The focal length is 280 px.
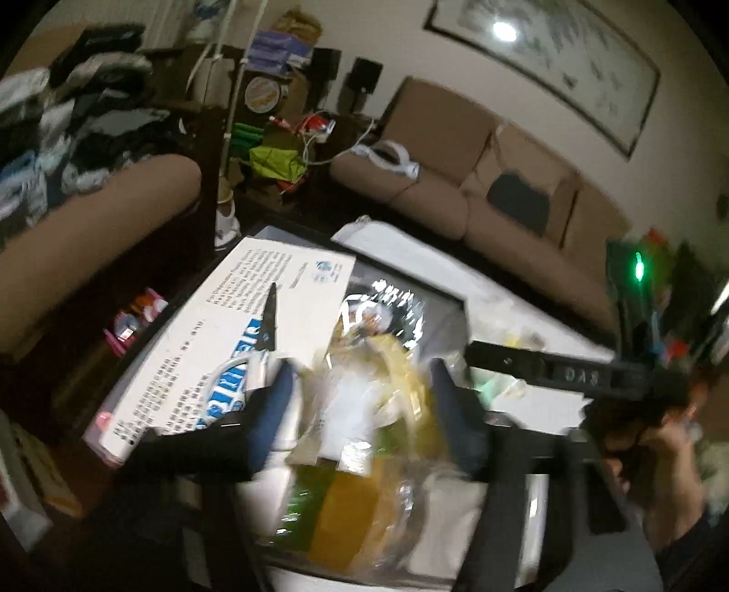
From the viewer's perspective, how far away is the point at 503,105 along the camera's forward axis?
4.312 ft

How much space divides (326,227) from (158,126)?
2.883 ft

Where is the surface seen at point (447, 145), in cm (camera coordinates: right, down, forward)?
(48.5, -83.9, 137.7)

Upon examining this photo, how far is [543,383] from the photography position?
13.1 centimetres

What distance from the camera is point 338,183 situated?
1.127 m

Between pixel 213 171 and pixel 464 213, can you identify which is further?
pixel 464 213

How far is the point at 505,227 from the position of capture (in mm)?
1176

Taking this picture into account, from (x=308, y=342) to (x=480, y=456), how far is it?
161 mm

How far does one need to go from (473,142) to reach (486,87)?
473mm

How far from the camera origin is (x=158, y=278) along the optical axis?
2.145 ft

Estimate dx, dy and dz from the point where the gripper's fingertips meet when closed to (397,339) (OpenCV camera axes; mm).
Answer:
(38, 12, 159)

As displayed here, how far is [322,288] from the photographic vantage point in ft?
0.840

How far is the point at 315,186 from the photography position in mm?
1205

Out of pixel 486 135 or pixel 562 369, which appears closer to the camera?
pixel 562 369

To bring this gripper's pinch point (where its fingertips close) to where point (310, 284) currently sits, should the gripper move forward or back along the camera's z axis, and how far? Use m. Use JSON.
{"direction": "forward", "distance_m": 0.127}

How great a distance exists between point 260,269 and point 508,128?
63.14 inches

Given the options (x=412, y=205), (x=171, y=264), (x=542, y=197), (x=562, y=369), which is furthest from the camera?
(x=542, y=197)

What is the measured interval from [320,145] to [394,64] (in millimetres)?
900

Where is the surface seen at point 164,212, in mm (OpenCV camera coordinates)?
(-488, -201, 555)

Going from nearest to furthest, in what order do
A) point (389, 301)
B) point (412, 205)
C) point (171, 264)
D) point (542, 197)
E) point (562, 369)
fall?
point (562, 369) → point (389, 301) → point (171, 264) → point (412, 205) → point (542, 197)

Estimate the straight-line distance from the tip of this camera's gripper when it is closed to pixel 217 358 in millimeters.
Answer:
113

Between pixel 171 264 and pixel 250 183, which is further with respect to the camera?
pixel 250 183

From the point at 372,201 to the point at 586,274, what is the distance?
1317mm

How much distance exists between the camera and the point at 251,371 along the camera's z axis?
0.167 metres

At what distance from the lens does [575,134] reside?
4.061ft

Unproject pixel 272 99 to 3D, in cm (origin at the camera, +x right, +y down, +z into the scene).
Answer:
(-49.9, -110.3, 125.7)

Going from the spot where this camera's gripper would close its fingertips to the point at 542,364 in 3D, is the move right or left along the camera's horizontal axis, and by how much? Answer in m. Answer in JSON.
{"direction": "right", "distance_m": 0.103}
